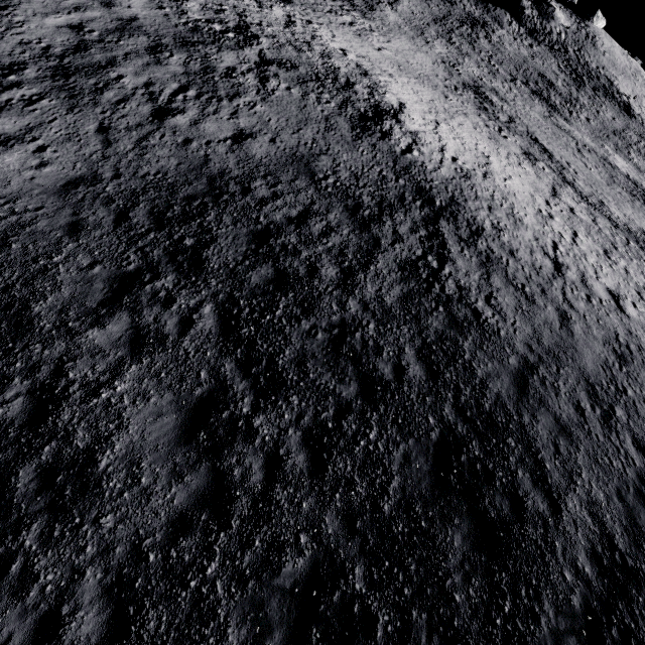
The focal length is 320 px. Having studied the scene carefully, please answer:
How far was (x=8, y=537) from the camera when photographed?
551 centimetres

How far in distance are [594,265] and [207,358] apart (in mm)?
19096

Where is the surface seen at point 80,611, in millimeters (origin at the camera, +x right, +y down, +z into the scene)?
(-3925, 4676, 5223)

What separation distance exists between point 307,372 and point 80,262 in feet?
21.9

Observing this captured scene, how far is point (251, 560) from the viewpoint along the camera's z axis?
19.8ft

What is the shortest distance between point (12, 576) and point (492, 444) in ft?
32.9

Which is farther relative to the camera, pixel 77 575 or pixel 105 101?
pixel 105 101

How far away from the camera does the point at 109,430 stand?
263 inches

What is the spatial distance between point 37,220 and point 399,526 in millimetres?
12008

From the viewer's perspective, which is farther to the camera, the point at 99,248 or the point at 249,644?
the point at 99,248

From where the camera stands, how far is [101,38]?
549 inches

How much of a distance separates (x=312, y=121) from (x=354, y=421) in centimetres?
1451

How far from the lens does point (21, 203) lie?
8977 millimetres

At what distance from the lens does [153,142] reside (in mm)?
11602

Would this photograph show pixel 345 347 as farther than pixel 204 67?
No

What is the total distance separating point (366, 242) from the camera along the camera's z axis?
11719 mm

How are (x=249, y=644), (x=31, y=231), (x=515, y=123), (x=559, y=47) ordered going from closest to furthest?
(x=249, y=644) < (x=31, y=231) < (x=515, y=123) < (x=559, y=47)

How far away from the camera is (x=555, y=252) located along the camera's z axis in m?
15.7

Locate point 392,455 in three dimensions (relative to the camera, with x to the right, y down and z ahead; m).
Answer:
(1.67, 3.16, 7.69)

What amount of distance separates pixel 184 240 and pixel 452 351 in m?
8.79

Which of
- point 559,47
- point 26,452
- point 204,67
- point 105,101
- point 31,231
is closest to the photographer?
point 26,452

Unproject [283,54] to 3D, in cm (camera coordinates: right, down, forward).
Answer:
(-232, -1600, 1928)

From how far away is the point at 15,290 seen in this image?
7711mm
